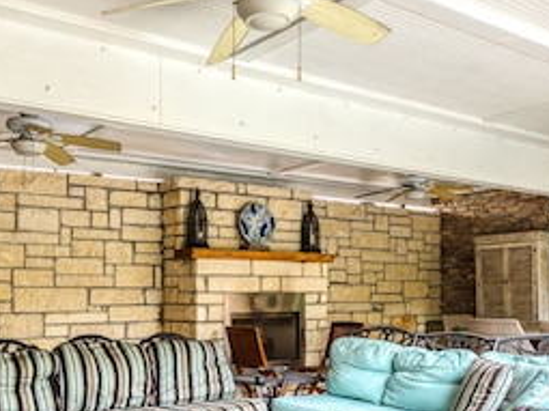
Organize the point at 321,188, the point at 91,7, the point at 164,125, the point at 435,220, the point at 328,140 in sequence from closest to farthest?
the point at 91,7 → the point at 164,125 → the point at 328,140 → the point at 321,188 → the point at 435,220

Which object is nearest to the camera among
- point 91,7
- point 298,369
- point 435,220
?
point 91,7

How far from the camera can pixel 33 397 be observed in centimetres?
414

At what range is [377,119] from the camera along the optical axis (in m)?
5.41

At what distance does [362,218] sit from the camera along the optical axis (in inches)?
349

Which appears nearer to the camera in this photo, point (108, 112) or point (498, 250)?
point (108, 112)

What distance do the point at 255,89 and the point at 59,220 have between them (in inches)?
108

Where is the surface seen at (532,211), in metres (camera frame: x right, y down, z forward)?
(3.11, 0.11, 8.54)

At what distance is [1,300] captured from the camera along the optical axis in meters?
6.13

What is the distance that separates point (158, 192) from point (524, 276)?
4392 mm

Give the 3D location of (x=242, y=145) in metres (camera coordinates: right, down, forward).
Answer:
(-0.21, -0.38, 4.67)

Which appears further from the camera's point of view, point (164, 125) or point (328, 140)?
point (328, 140)

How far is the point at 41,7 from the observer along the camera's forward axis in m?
3.56

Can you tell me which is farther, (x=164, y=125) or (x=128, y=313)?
(x=128, y=313)

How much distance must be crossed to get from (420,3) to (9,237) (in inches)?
172

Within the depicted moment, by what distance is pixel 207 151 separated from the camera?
6116mm

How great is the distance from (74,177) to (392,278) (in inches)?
172

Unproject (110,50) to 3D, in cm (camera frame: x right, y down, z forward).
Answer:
(-91, -84, 403)

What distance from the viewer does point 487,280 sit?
8.75 metres

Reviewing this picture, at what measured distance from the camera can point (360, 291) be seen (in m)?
8.73

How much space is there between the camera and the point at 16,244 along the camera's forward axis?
6268 millimetres

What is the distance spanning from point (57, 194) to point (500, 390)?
4.52 meters

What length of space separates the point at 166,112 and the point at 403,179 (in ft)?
11.5
